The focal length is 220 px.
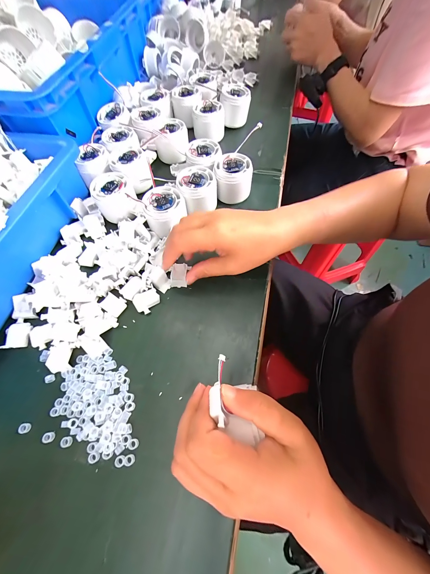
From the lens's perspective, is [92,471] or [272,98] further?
[272,98]

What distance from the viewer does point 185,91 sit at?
0.432 m

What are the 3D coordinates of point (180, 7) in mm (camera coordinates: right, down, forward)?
(-82, -672, 533)

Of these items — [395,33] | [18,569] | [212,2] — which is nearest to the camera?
[18,569]

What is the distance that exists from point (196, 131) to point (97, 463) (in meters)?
0.519

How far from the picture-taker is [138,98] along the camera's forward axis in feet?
1.379

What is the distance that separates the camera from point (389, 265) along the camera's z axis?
3.699 feet

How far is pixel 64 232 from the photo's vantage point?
0.322 meters

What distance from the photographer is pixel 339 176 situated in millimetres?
653

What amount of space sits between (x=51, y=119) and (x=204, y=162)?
8.67 inches

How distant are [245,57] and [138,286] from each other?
27.68 inches

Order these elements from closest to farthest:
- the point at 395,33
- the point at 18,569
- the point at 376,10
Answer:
1. the point at 18,569
2. the point at 395,33
3. the point at 376,10

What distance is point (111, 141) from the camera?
364 millimetres

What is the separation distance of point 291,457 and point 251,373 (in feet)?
0.319

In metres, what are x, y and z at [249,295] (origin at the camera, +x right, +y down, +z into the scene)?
(0.045, 0.011, 0.285)

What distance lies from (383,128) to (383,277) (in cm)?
90.9

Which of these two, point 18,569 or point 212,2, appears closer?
point 18,569

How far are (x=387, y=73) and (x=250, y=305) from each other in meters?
0.536

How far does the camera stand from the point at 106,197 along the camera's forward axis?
308 millimetres

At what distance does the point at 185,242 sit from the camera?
22.9cm

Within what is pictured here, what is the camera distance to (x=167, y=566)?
182 millimetres

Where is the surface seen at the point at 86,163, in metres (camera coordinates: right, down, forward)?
(-0.196, -0.189, 0.338)

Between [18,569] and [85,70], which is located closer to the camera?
[18,569]
